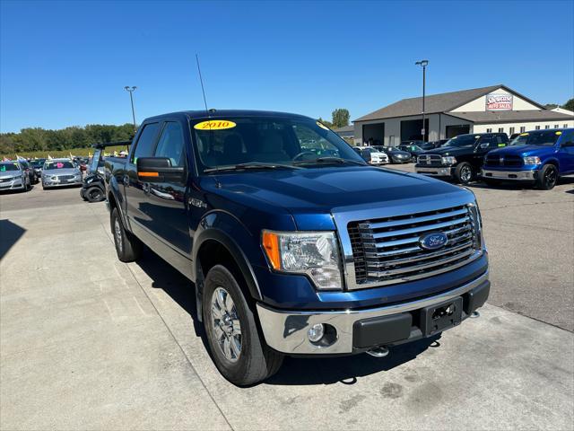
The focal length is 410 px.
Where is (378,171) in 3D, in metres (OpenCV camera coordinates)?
(0.72, -0.35, 3.27)

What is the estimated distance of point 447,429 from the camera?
2.38 metres

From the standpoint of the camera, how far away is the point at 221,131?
3.57 m

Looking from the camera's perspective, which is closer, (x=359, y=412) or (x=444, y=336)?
(x=359, y=412)

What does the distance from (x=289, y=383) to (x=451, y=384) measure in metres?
1.12

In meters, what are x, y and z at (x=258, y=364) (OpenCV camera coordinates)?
(-0.18, 0.93, 2.58)

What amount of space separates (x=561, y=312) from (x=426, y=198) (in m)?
2.46

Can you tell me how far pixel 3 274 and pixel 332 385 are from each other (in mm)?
5261

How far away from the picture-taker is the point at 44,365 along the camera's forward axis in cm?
327

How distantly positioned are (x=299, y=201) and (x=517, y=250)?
4.97 metres

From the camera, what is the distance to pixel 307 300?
2230mm

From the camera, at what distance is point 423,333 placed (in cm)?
242

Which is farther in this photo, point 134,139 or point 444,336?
point 134,139

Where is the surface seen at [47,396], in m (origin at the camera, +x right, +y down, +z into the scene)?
(-1.65, 1.24, 2.84)

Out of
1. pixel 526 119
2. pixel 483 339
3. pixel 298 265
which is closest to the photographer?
pixel 298 265

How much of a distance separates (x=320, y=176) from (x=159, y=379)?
188 centimetres

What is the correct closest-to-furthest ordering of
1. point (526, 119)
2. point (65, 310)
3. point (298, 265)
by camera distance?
point (298, 265)
point (65, 310)
point (526, 119)

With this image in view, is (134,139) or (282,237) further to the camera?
(134,139)

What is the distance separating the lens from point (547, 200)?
34.8ft

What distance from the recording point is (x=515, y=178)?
12.5m

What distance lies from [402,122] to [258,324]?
55.6m

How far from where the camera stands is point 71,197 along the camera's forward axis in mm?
17188

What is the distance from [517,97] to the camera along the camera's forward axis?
53.8 m
